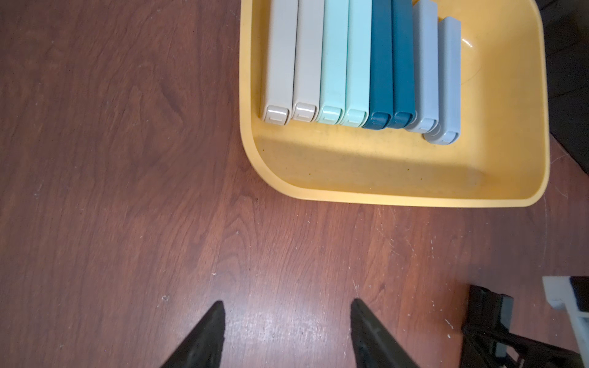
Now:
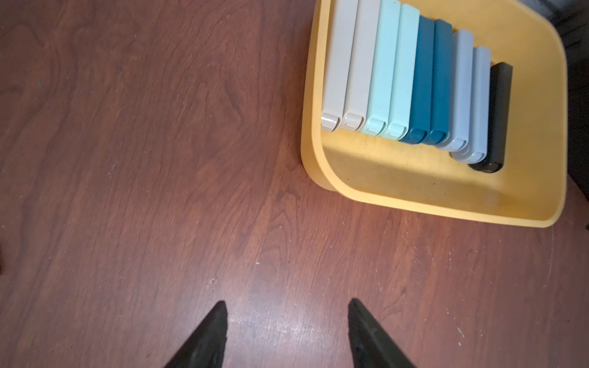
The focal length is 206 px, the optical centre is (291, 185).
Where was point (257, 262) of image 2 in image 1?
[213, 273]
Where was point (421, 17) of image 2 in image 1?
out of view
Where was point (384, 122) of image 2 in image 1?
[340, 109]
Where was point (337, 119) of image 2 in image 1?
[286, 110]
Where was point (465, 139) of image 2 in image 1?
[435, 118]
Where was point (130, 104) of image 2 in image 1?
[54, 117]
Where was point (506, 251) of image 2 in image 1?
[495, 233]
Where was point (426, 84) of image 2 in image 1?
[385, 62]
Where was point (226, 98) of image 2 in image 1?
[163, 100]
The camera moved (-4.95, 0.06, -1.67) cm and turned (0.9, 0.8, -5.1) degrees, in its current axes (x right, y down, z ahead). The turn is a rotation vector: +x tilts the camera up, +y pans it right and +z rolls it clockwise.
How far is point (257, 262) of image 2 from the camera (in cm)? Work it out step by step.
Match in image 1: (213, 273)
Lens distortion: small, but non-square pixels can throw off triangulation
Estimated depth ~ 21.4 cm
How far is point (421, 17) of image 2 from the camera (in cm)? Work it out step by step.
Match in image 1: out of view, so can't triangulate
Estimated depth ~ 25.1 cm
